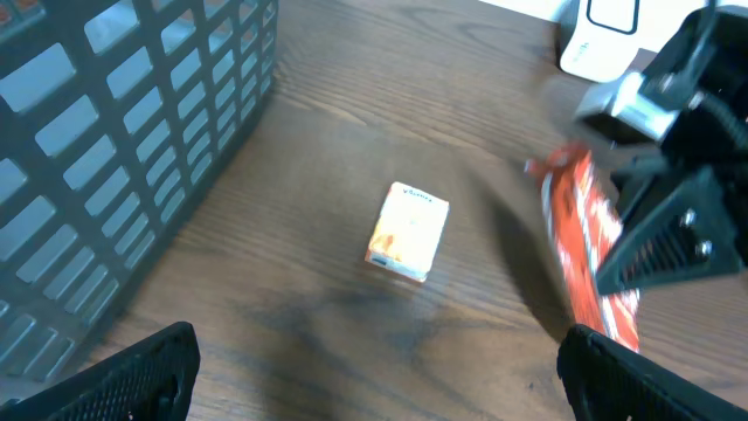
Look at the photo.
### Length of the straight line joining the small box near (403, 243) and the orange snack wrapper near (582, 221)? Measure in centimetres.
13.1 cm

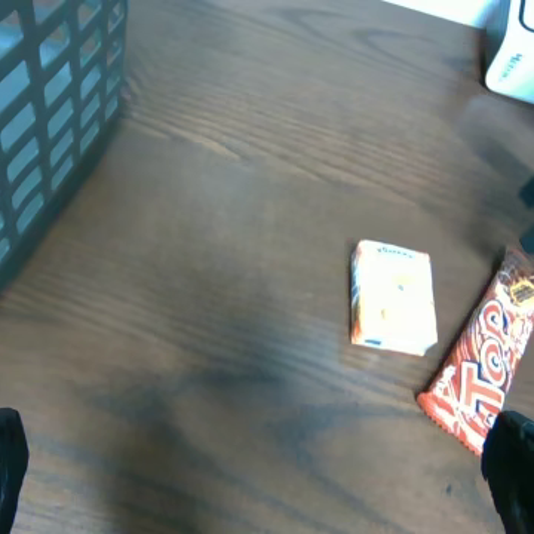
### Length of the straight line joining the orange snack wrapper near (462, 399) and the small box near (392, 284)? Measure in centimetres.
8.5 cm

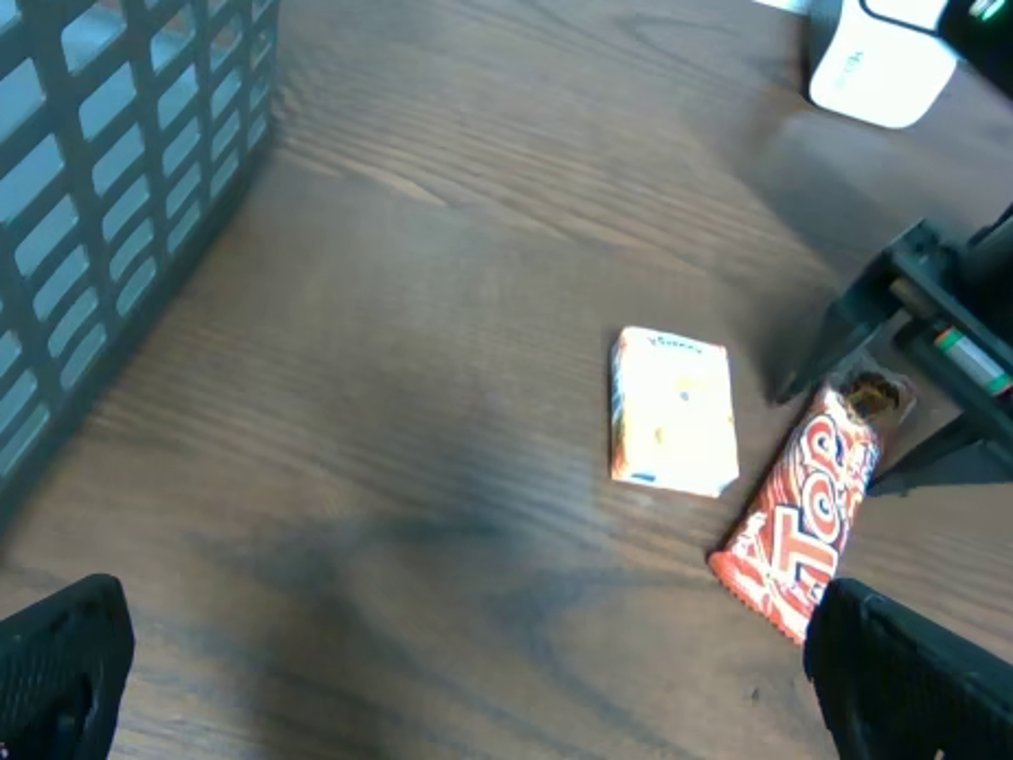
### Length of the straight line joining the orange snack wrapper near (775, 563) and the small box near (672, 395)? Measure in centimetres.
8.4 cm

